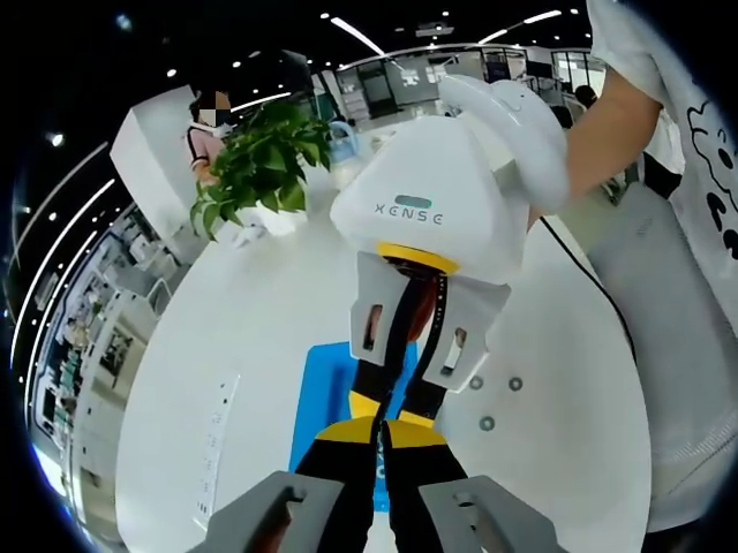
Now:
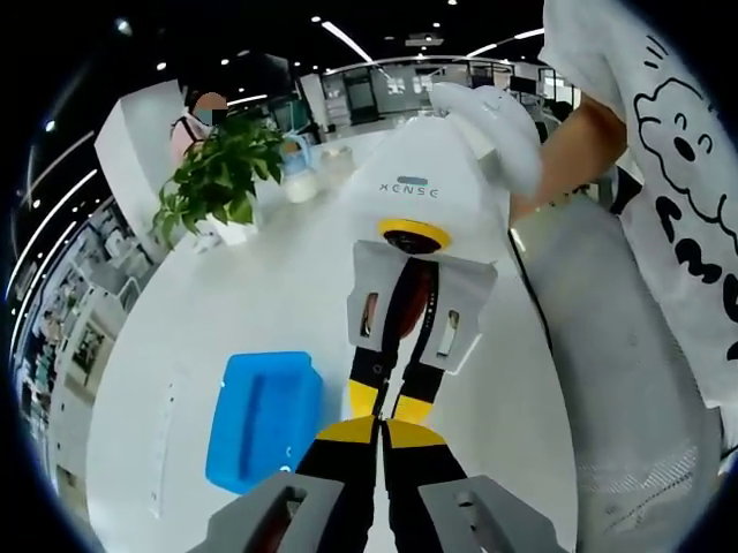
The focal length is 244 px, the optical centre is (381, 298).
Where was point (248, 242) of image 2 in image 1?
[297, 232]
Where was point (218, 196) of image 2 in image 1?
[267, 182]
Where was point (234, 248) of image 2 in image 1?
[281, 239]
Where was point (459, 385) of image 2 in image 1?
[550, 361]
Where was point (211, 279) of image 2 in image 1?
[259, 271]
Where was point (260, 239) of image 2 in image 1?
[309, 228]
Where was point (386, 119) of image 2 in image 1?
[405, 110]
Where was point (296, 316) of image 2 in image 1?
hidden
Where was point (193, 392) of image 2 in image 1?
[251, 391]
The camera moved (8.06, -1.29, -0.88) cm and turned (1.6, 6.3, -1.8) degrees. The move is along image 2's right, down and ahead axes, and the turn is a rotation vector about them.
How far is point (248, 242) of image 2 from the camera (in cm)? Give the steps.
Match in image 1: (297, 232)
Lens distortion: too large to triangulate
Depth by eye ≈ 57.6 cm
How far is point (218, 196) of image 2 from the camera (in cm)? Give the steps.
Match in image 1: (267, 182)
Lens distortion: too large to triangulate
Depth by eye ≈ 41.9 cm
